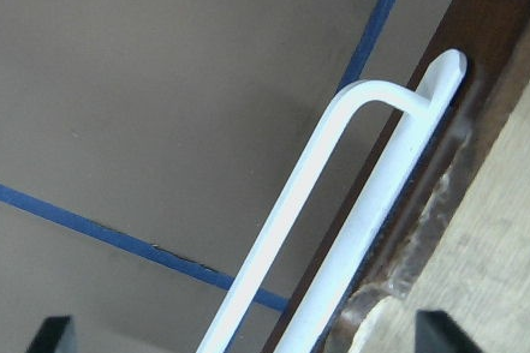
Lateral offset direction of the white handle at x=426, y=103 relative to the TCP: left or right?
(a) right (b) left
(a) right
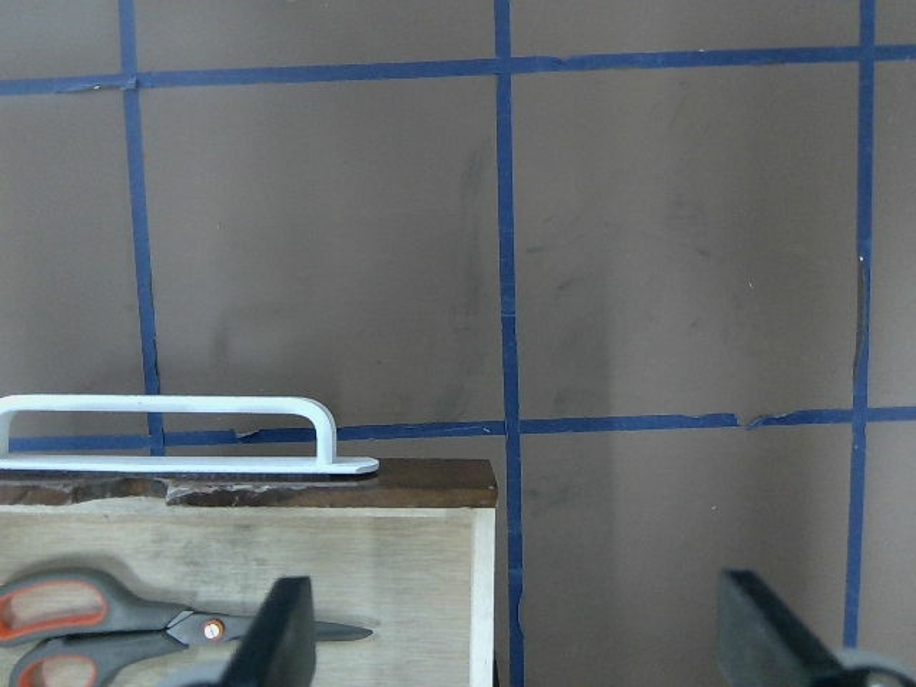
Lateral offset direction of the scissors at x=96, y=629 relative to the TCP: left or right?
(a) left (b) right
(a) left
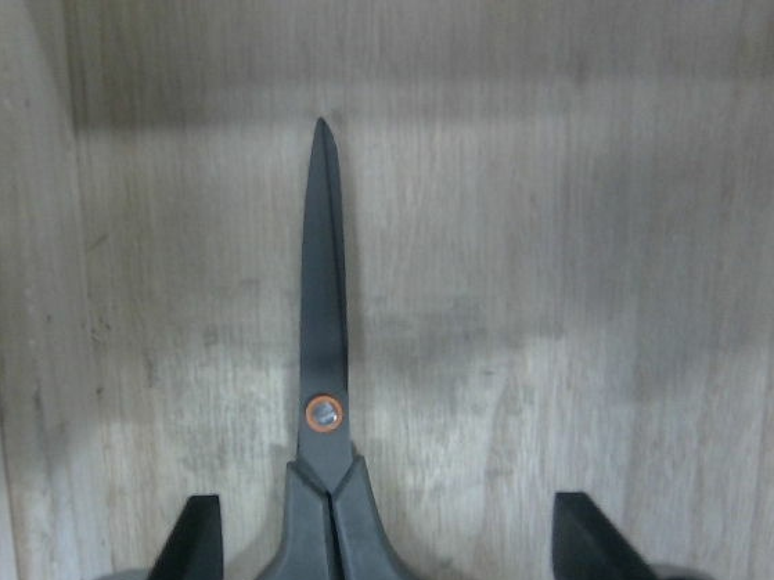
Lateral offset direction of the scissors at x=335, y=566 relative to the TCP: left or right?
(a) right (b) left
(b) left
